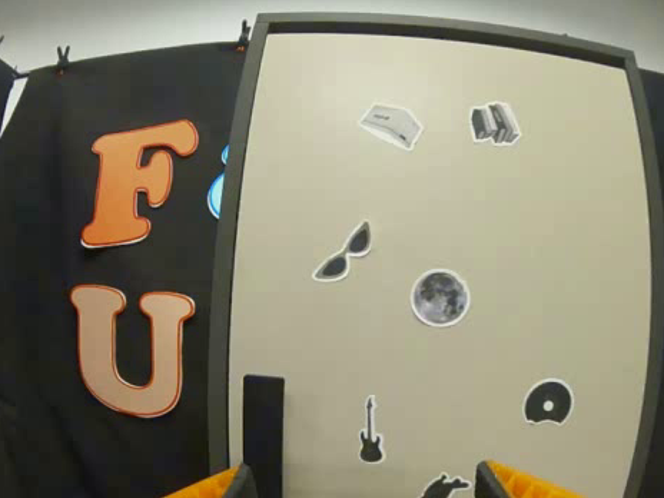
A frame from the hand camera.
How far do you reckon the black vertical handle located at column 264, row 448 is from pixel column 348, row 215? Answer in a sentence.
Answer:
The distance of the black vertical handle located at column 264, row 448 from pixel column 348, row 215 is about 25.8cm.
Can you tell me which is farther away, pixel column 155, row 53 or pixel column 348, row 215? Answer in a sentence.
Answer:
Of pixel column 155, row 53 and pixel column 348, row 215, the one sitting further away is pixel column 155, row 53.
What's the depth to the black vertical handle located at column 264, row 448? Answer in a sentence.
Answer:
The depth of the black vertical handle located at column 264, row 448 is 38.1cm.
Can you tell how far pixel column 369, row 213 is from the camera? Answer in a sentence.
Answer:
Pixel column 369, row 213 has a depth from the camera of 43.8cm.
